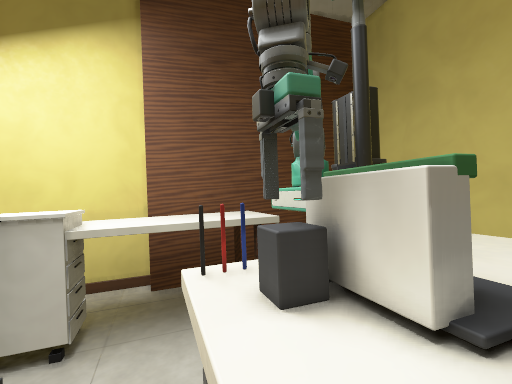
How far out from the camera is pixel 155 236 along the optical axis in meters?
2.524

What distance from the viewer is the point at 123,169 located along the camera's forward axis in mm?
2643

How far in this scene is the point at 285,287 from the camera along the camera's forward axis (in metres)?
0.333

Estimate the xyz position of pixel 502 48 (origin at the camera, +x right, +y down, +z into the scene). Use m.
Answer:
(1.923, -1.119, 2.073)

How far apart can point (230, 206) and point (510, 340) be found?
8.476ft

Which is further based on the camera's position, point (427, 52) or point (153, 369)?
point (427, 52)

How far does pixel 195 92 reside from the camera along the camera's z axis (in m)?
2.675

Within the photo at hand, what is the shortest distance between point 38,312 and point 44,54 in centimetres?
228.4

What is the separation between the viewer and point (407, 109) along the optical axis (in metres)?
2.867

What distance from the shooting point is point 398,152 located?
9.816 ft

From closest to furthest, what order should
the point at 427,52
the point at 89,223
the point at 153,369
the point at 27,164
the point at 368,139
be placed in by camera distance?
the point at 368,139, the point at 153,369, the point at 89,223, the point at 27,164, the point at 427,52

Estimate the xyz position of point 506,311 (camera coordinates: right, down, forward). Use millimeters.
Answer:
(252, 120, 267)

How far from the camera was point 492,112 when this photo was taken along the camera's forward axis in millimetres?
2149

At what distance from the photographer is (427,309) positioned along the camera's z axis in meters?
0.251

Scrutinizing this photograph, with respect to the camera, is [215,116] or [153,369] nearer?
[153,369]

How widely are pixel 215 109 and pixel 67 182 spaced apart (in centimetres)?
156.4

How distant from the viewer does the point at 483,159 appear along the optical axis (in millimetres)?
2219

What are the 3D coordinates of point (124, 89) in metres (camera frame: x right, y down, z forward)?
(-1.315, -1.025, 2.657)

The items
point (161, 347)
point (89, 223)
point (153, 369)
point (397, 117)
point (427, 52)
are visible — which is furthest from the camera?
point (397, 117)

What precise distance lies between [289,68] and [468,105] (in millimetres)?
2730

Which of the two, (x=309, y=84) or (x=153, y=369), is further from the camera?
(x=153, y=369)

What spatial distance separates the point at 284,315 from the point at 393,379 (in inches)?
5.30

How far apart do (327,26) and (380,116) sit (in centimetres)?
127.6
